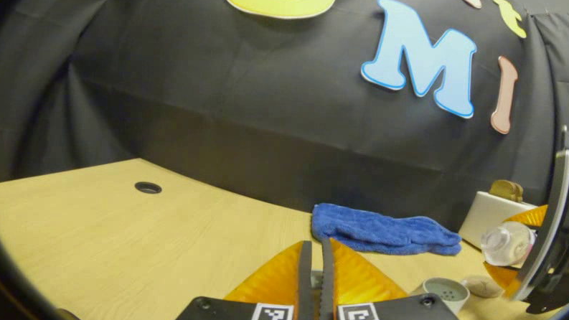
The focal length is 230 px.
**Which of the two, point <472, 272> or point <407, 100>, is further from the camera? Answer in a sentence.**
Comparing point <407, 100> and point <472, 272>, the more distant object is point <407, 100>.

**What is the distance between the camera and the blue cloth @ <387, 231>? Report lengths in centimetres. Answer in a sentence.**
The camera sees the blue cloth @ <387, 231> at a depth of 42.4 cm.

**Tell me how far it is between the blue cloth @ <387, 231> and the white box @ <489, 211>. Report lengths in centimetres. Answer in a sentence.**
A straight line from the blue cloth @ <387, 231> to the white box @ <489, 211> would be 32.2 cm long.

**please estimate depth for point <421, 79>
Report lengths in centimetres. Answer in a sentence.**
Point <421, 79> appears at a camera distance of 49.3 cm.

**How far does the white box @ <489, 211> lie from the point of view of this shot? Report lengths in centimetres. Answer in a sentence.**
The distance from the camera to the white box @ <489, 211> is 41.0 cm.

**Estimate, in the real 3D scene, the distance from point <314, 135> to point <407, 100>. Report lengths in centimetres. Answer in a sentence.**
The segment joining point <314, 135> and point <407, 100> has a length of 26.5 cm.

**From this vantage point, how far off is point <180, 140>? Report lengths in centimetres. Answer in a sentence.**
The distance from the camera to point <180, 140> comes out to 52.5 cm.

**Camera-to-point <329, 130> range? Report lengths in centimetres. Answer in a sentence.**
In camera coordinates, point <329, 130> has a depth of 51.7 cm.

